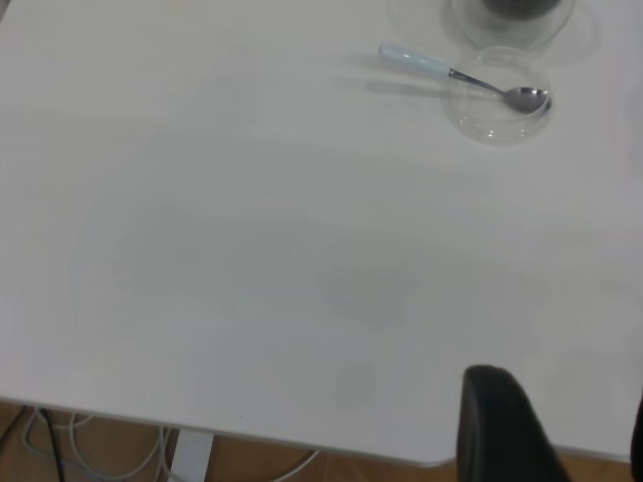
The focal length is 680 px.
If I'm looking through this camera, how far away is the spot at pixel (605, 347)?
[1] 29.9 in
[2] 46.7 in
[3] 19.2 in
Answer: 3
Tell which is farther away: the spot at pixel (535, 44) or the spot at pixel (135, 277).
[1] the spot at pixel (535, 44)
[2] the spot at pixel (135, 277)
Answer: 1
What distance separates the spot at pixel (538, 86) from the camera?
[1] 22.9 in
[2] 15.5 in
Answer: 1
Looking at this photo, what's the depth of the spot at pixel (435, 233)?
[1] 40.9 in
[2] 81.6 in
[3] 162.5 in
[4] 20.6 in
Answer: 4
